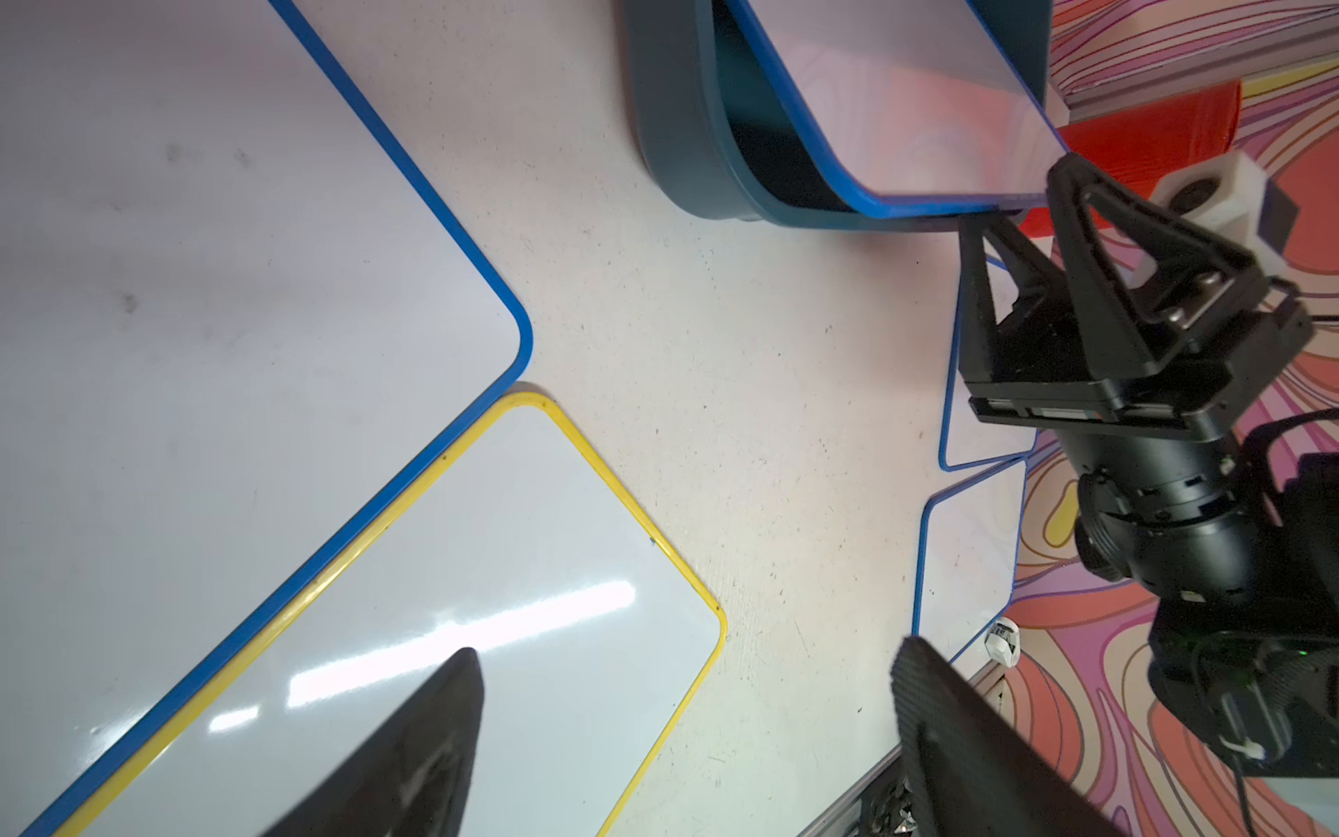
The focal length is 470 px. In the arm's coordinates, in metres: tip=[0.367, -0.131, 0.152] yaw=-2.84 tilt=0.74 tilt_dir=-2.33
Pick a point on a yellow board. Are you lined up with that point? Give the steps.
Yellow board: at (523, 399)
Spot straight below the gripper: (472, 505)
Error right in the picture ≈ 0.023 m
Error up in the picture ≈ 0.041 m
Picture right, in the arm's axes = (cos(yaw), sin(yaw)) = (cos(-2.84), sin(-2.84)) = (-0.955, -0.297)
Picture up, in the arm's axes = (-sin(yaw), cos(yaw)) = (0.297, -0.955)
Move = error right × picture right + error up × picture up = 0.023 × (-0.955, -0.297) + 0.041 × (0.297, -0.955) = (-0.010, -0.046) m
Target = tip + move = (0.367, -0.131) + (-0.010, -0.046) = (0.357, -0.177) m
Distance to move = √((-0.010)² + (-0.046)²) = 0.047 m
Lined up (within 0.02 m)? 0.047 ≥ 0.02, so no
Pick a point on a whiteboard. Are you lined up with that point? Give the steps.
Whiteboard: at (262, 326)
Spot straight below the gripper: (472, 505)
Error right in the picture ≈ -0.061 m
Error up in the picture ≈ 0.069 m
Picture right, in the arm's axes = (cos(yaw), sin(yaw)) = (cos(-2.84), sin(-2.84)) = (-0.955, -0.297)
Picture up, in the arm's axes = (-sin(yaw), cos(yaw)) = (0.297, -0.955)
Move = error right × picture right + error up × picture up = -0.061 × (-0.955, -0.297) + 0.069 × (0.297, -0.955) = (0.079, -0.048) m
Target = tip + move = (0.367, -0.131) + (0.079, -0.048) = (0.446, -0.179) m
Distance to move = √(0.079² + (-0.048)²) = 0.092 m
Lined up (within 0.02 m)? 0.092 ≥ 0.02, so no
